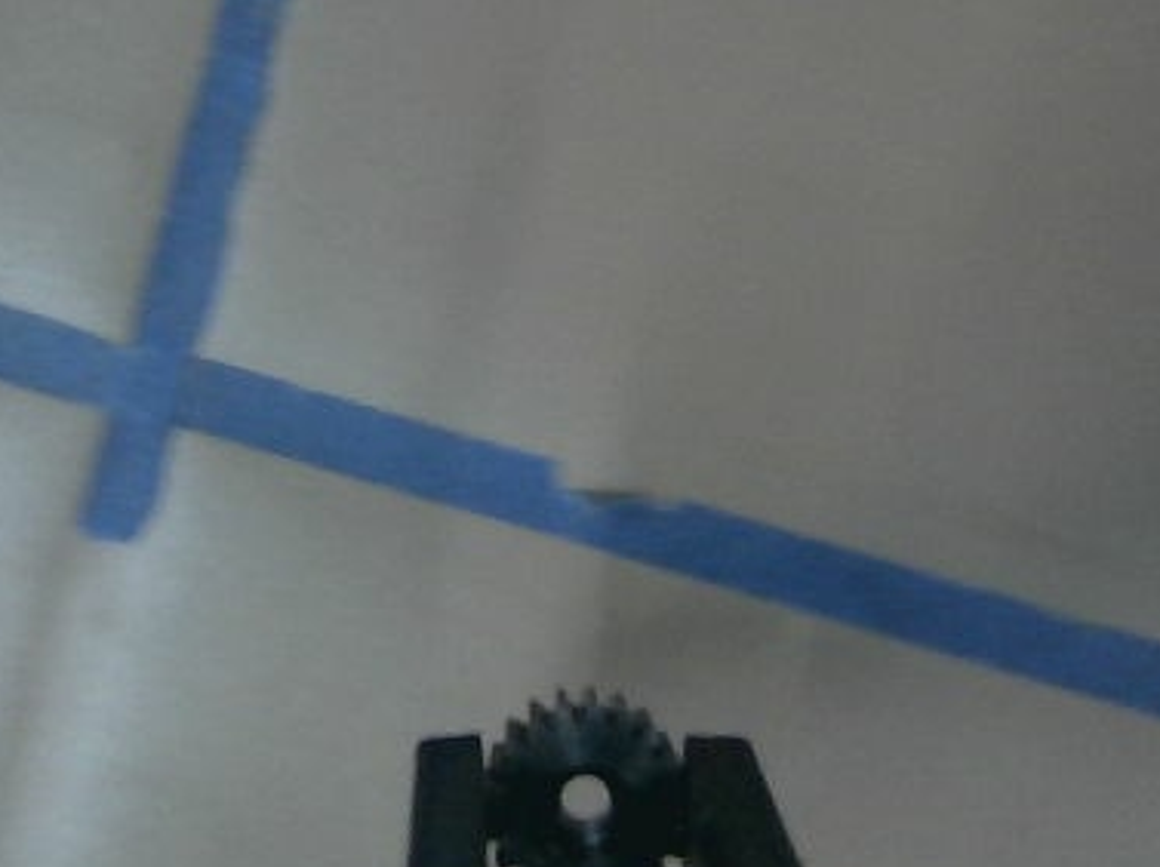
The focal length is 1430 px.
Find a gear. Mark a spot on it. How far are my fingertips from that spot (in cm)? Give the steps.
Where the fingertips would meet: at (582, 828), depth ≈ 16.0 cm
Gear: at (583, 843), depth ≈ 13.9 cm
Ahead = object depth - fingertip depth = 13.9 - 16.0 = -2.1 cm
Right of the fingertips ≈ -0.1 cm
Down from the fingertips ≈ -0.6 cm
Total distance = √(ahead² + right² + down²) = √((-2.1)² + (-0.1)² + (-0.6)²) = 2.2 cm
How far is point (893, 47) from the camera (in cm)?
18.9
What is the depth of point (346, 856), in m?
0.20
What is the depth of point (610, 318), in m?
0.19
